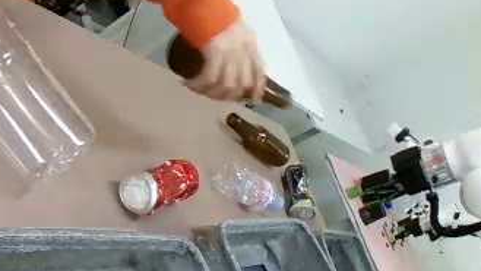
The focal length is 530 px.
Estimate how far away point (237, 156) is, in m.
0.976
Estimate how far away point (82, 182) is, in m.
0.533
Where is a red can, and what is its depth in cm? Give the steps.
Position in the image: (161, 186)
Edges: (152, 168), (166, 205)
Size in the image = sqrt((166 - 152)**2 + (205 - 168)**2) = 40 px
Actual size ~ 4.7 cm
Depth = focal length * actual size / size in the image = 530 * 4.7 / 40 = 62.3 cm
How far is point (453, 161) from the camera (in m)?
0.995
